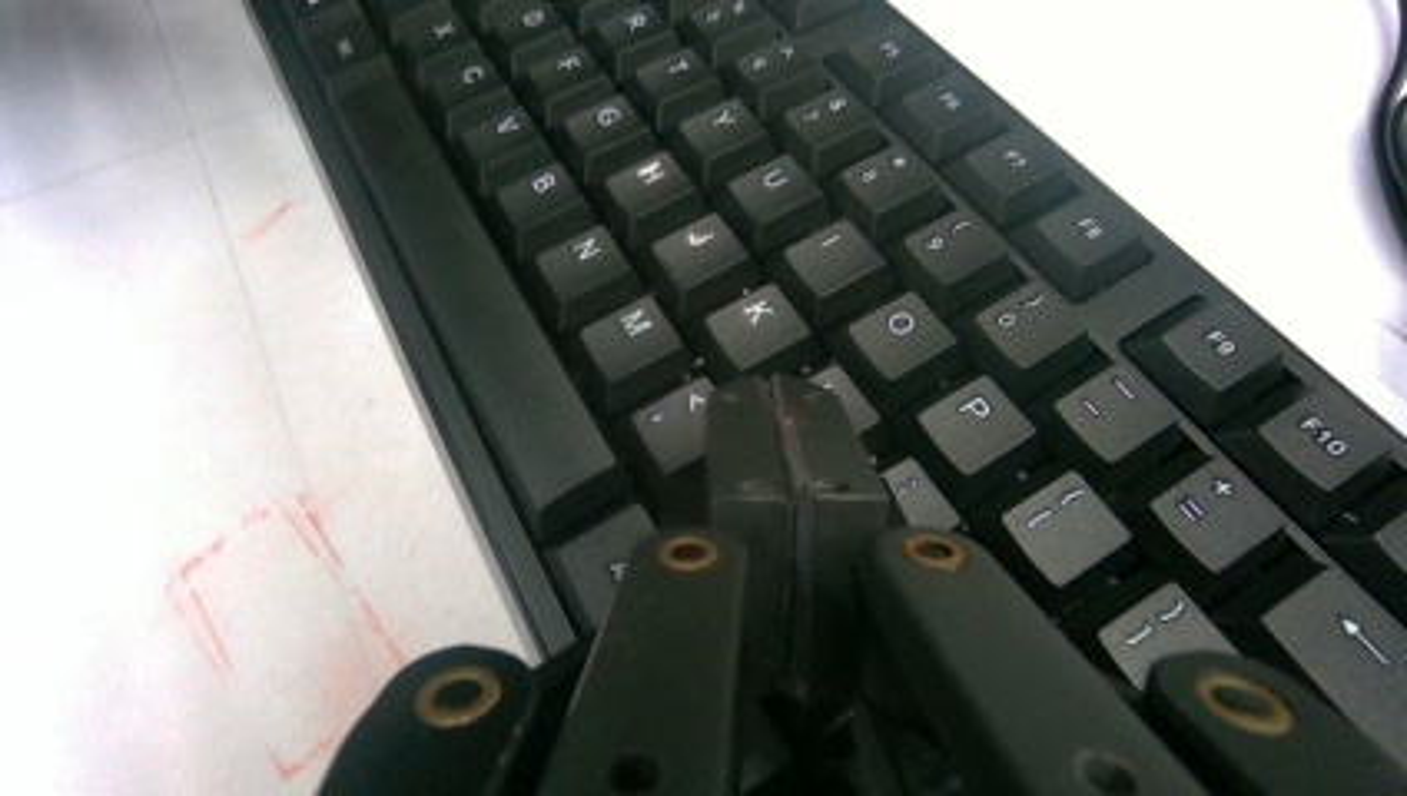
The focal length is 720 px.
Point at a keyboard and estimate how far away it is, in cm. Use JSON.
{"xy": [681, 194], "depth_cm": 13.4}
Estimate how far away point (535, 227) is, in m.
0.133
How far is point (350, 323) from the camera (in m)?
0.148
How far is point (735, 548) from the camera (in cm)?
6.9
